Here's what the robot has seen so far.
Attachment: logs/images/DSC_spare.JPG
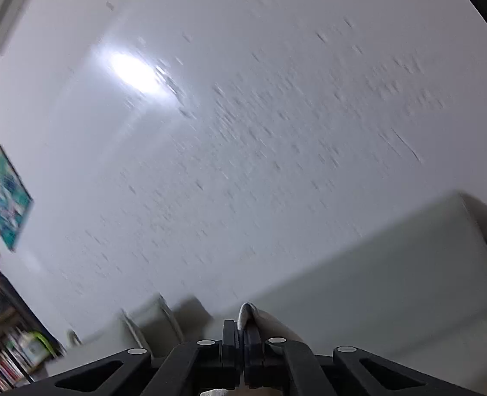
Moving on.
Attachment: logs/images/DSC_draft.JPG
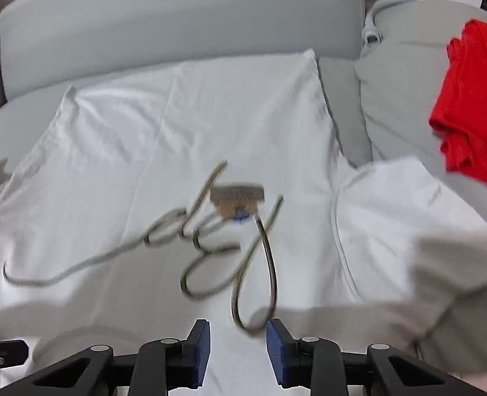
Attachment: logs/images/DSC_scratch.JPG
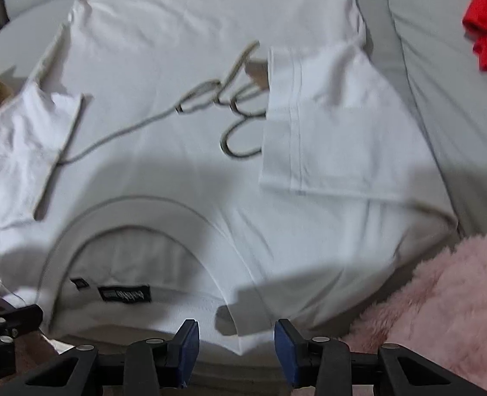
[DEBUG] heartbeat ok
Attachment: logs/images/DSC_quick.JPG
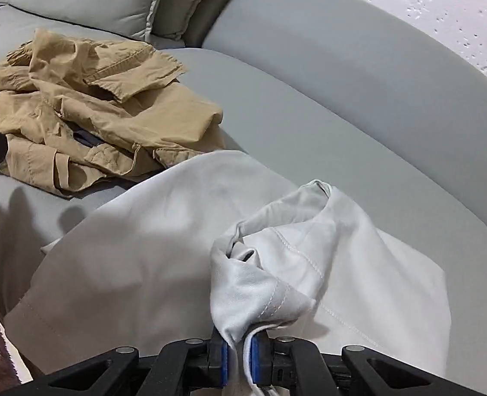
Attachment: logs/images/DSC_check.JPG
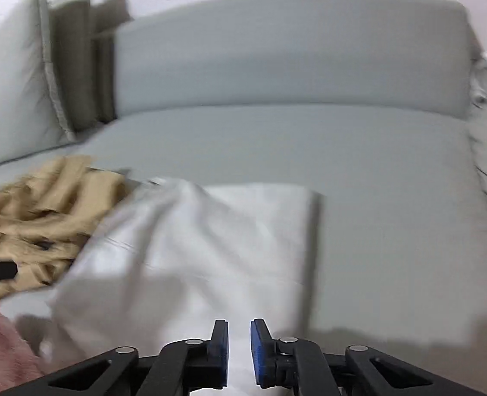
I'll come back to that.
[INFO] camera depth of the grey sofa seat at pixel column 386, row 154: 414 mm
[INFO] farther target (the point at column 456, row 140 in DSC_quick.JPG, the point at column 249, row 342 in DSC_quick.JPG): the point at column 456, row 140 in DSC_quick.JPG
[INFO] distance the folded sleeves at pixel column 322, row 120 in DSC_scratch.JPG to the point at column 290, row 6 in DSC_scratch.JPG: 220 mm
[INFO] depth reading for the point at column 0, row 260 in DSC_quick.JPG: 150 mm
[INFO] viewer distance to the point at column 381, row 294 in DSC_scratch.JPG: 166 mm
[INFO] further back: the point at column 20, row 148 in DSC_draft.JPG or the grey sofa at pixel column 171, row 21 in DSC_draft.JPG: the grey sofa at pixel column 171, row 21 in DSC_draft.JPG
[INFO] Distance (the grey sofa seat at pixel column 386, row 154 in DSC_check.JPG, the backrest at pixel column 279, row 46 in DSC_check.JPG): 363 mm
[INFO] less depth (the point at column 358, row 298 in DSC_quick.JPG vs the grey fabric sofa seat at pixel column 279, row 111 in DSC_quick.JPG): the point at column 358, row 298 in DSC_quick.JPG
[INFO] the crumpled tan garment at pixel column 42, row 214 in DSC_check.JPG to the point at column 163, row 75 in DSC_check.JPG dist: 520 mm
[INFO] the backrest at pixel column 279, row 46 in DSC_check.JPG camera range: 633 mm
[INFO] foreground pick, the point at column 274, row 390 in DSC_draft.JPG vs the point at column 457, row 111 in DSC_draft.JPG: the point at column 274, row 390 in DSC_draft.JPG
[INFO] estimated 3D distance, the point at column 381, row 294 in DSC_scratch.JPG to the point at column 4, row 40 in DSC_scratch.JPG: 775 mm
